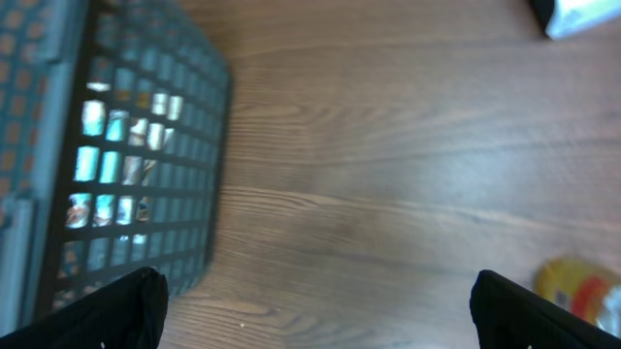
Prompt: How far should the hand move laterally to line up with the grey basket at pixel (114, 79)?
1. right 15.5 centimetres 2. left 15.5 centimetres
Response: 2.

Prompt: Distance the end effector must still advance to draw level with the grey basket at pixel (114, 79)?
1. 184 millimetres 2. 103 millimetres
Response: 1.

